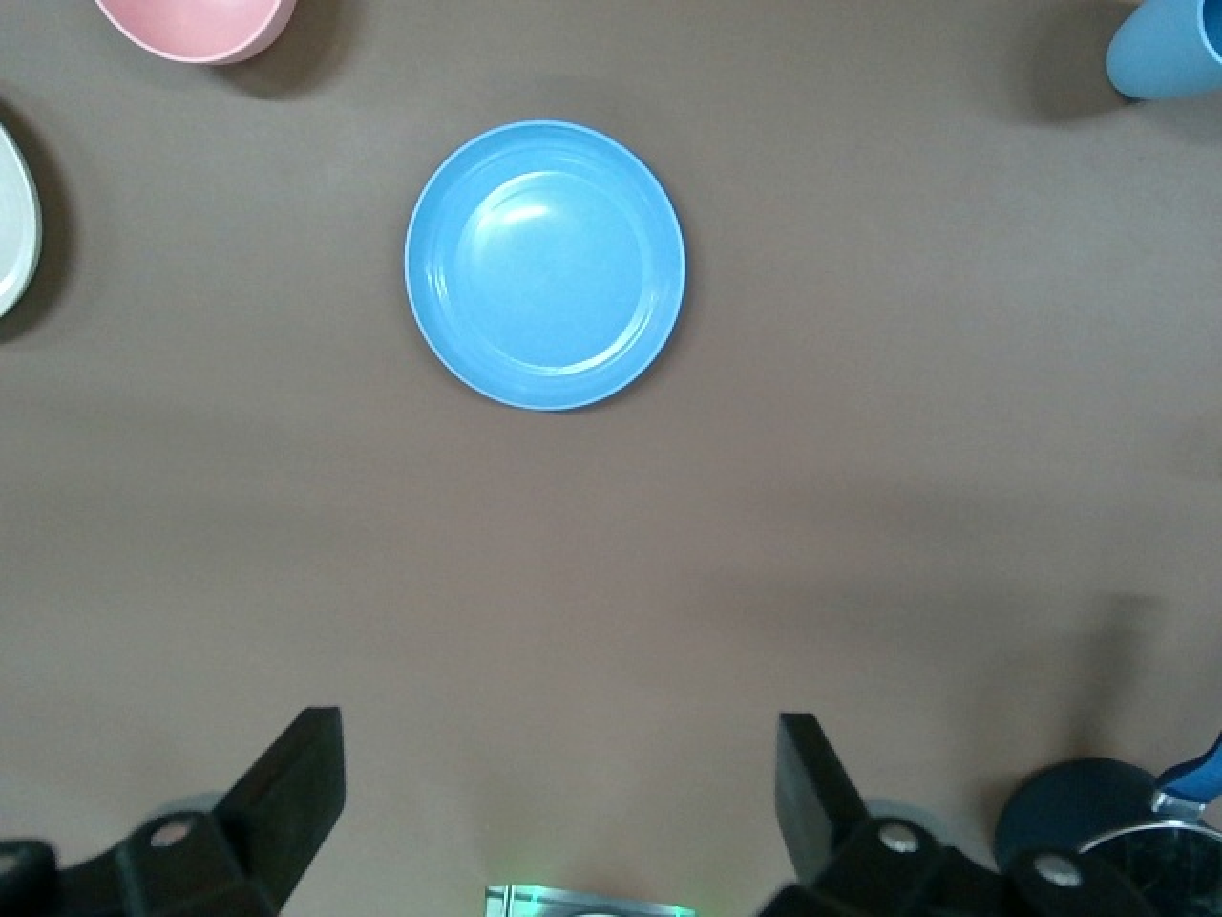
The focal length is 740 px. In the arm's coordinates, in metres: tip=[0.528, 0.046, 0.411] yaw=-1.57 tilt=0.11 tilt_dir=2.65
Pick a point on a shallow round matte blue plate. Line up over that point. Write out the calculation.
Shallow round matte blue plate: pixel (545, 272)
Where the gripper would land: (624, 426)
Gap right in the picture: about -0.057 m
Gap up in the picture: about 0.115 m
Picture right, in the arm's axes = (cos(yaw), sin(yaw)) = (cos(-1.57), sin(-1.57)) = (0.001, -1.000)
Picture up, in the arm's axes = (-sin(yaw), cos(yaw)) = (1.000, 0.001)
Move = gap right * picture right + gap up * picture up = -0.057 * (0.001, -1.000) + 0.115 * (1.000, 0.001) = (0.115, 0.057) m
Target = tip + move = (0.528, 0.046) + (0.115, 0.057) = (0.643, 0.103) m
Distance to move = sqrt(0.115^2 + 0.057^2) = 0.128 m
Already lined up (within 0.02 m)? 0.128 >= 0.02, so no
